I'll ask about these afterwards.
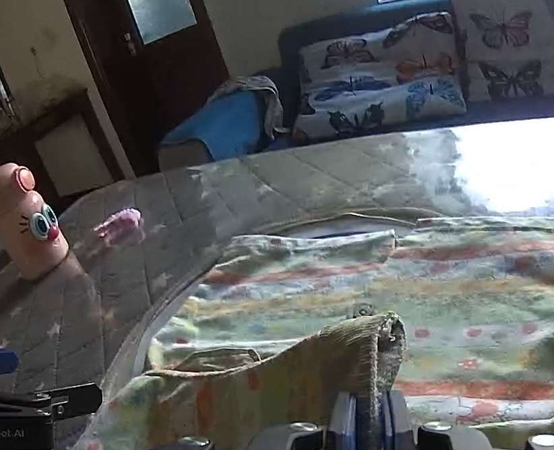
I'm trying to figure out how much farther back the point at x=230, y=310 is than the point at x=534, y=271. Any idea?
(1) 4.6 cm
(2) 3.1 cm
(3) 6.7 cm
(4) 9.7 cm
(4) 9.7 cm
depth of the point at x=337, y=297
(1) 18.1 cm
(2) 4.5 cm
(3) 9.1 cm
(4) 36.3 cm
(4) 36.3 cm
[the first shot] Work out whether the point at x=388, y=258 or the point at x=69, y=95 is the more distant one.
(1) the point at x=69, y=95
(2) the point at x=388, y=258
(1) the point at x=69, y=95
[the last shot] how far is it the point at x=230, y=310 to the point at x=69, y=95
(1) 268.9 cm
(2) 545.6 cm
(1) 268.9 cm
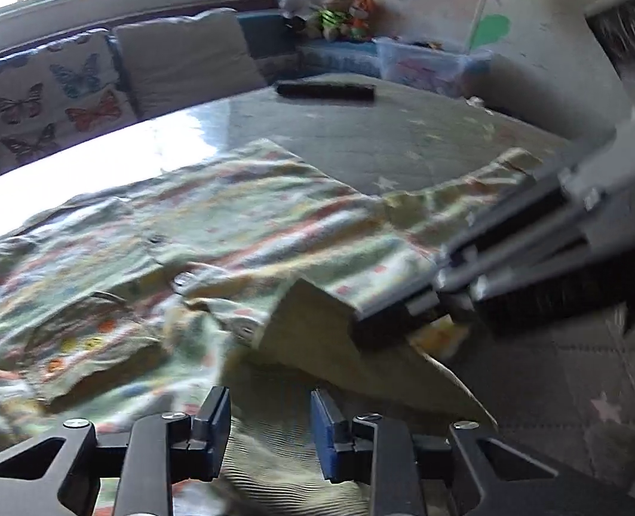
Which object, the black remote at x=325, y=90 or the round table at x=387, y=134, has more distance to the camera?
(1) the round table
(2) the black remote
(2) the black remote
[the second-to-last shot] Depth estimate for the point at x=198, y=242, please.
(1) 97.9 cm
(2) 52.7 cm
(2) 52.7 cm
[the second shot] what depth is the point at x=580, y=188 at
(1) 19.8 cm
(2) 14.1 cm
(2) 14.1 cm
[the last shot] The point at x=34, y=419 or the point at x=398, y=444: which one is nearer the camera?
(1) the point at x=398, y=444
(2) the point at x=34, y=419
(1) the point at x=398, y=444
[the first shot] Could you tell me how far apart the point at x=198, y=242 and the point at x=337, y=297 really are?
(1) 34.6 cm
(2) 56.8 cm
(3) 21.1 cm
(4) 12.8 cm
(3) 21.1 cm
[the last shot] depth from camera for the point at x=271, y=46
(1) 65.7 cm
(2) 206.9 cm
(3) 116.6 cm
(2) 206.9 cm
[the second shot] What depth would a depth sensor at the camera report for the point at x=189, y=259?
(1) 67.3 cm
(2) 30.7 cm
(2) 30.7 cm
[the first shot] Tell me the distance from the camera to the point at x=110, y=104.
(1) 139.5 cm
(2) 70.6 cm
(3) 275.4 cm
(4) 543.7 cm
(3) 275.4 cm
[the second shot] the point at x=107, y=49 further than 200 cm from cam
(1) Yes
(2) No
(2) No
